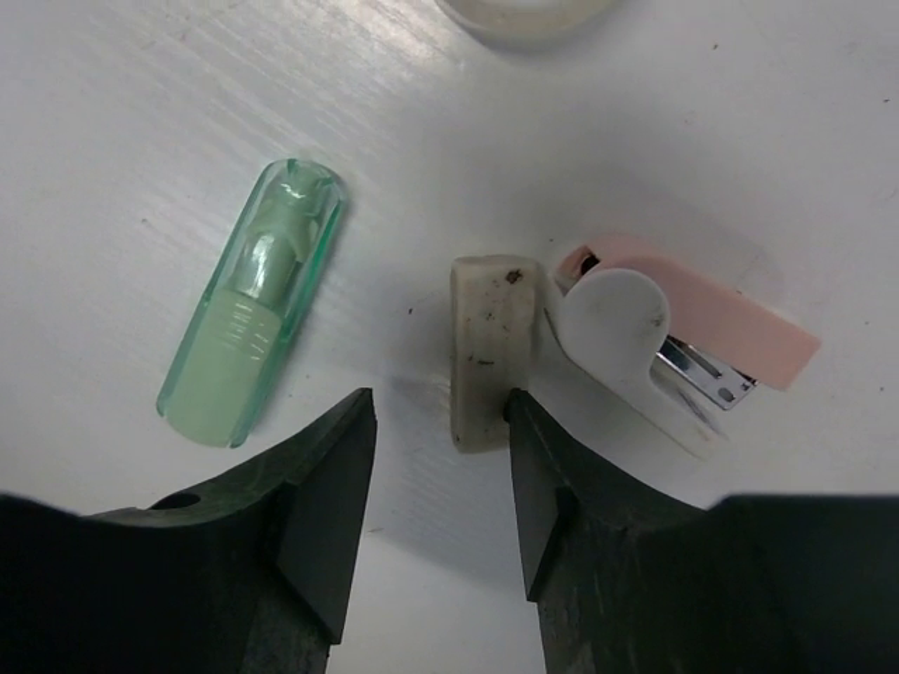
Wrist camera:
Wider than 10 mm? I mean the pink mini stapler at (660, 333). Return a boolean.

true

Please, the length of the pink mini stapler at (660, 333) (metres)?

~0.058 m

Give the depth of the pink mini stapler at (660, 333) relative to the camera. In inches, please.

~5.0 in

